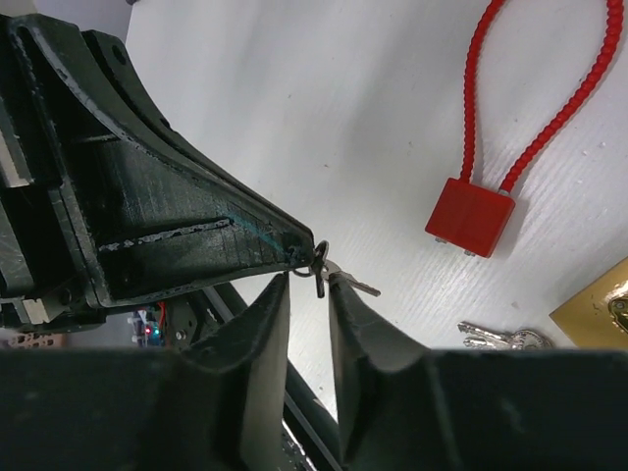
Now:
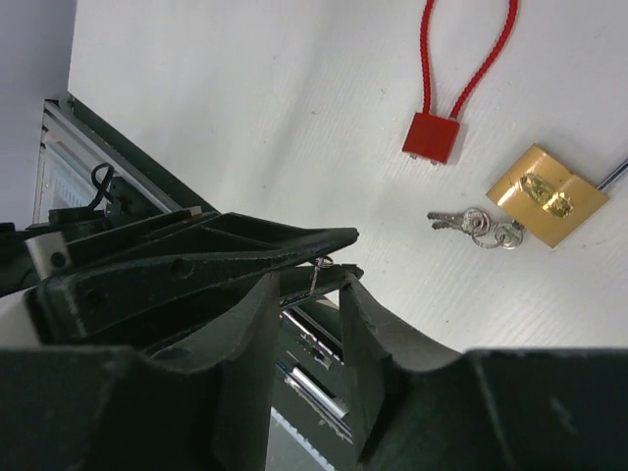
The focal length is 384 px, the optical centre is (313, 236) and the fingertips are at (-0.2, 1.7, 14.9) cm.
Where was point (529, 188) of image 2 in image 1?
[625, 320]
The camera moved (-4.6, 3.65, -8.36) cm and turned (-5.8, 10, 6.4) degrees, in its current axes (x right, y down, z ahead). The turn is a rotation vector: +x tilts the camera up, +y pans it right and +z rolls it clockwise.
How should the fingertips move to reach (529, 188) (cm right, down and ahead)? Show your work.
Same point in image 1: (625, 320)
Lens distortion: small
Without the rotation = (625, 320) rotated by (5.8, -10, -6.4) degrees = (528, 246)
Parallax in y = 246 − 188 = 58 px
Pixels from centre = 246 − 236 = 10 px
Depth = (focal length × move down − pixels from centre × move ahead) / parallax = (384 × 3.65 − 10 × (-8.36)) / 58 = (1401.6 − (-83.6)) / 58 = 1485.2 / 58 = 25.6 cm
Right of the camera ≈ 14.6 cm
Down from the camera ≈ -3.2 cm
From the fingertips = (right, down, depth) − fingertips = (14.6, -3.2, 25.6) − (-0.2, 1.7, 14.9) = (14.8, -4.9, 10.7) cm
Would the fingertips close on that exact spot? no
